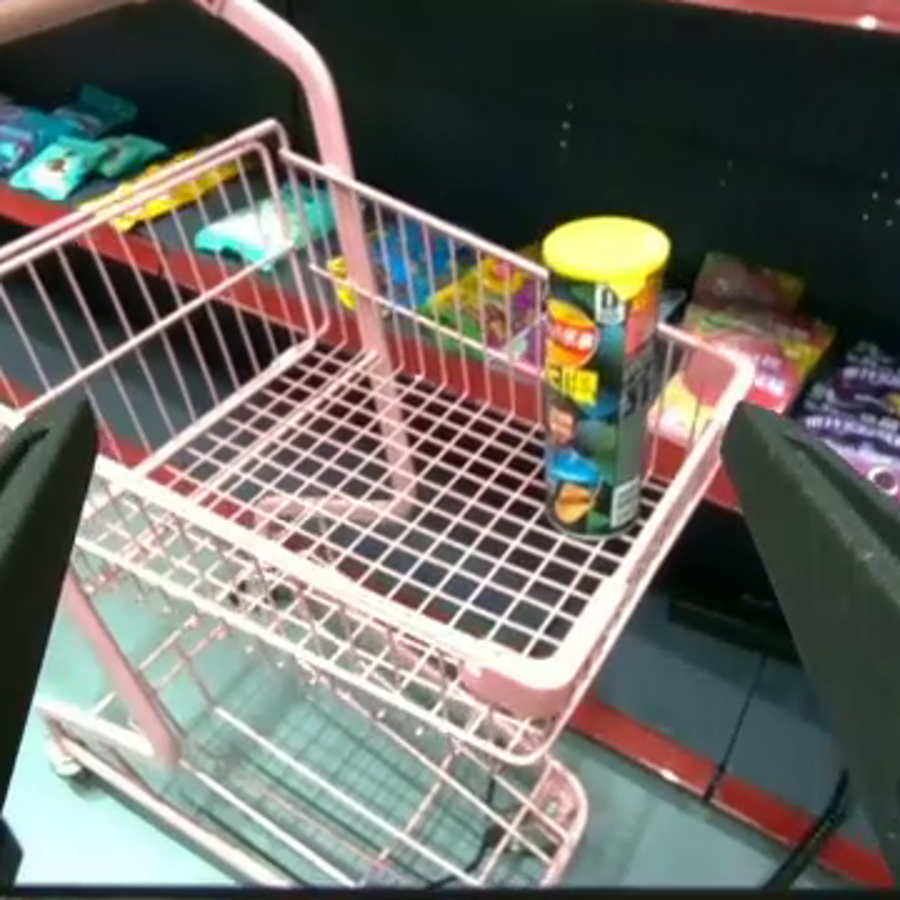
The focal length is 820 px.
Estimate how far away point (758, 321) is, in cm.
90.3
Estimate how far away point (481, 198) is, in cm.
107.5
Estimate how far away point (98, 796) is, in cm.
106.4
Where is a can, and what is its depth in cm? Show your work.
Pixel: (608, 251)
Edges: (546, 377), (656, 377)
Span in pixels = 656 - 546 = 110 px
True span ≈ 6.7 cm
Distance = focal length × true span / span in pixels = 820 × 6.7 / 110 = 49.9 cm
